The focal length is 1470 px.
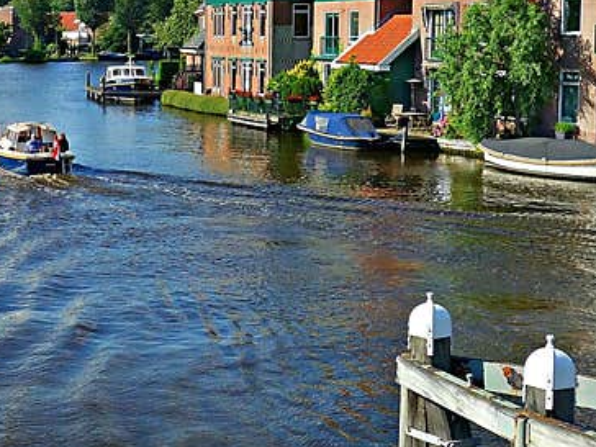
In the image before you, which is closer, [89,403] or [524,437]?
[524,437]

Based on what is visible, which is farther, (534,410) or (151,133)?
(151,133)

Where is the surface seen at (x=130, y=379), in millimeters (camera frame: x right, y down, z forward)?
(-2279, 2114, 19886)

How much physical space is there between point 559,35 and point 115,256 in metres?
24.8

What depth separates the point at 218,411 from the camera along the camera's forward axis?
18.5 m

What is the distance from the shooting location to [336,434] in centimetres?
1758

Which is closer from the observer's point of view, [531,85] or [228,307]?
[228,307]

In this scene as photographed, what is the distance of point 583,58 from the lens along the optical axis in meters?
49.4

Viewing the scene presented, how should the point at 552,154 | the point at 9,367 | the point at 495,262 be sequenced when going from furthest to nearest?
the point at 552,154 → the point at 495,262 → the point at 9,367

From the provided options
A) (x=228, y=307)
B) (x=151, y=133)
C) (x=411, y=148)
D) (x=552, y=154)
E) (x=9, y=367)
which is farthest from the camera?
(x=151, y=133)

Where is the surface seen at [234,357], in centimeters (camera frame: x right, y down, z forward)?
(-92, 196, 2146)

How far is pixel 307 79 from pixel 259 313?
42894mm

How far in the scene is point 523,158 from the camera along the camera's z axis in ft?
150

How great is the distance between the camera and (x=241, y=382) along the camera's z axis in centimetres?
2002

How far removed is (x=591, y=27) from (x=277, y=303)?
87.3 ft

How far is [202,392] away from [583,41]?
32.8 metres

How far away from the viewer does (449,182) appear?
4392 centimetres

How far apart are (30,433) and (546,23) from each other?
36173 millimetres

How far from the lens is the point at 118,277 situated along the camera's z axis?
91.3 feet

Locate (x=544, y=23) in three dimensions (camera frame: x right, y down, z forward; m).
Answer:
(8.25, -6.71, 50.08)

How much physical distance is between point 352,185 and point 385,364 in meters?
22.3

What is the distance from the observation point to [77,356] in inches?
831

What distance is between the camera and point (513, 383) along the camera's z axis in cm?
1304
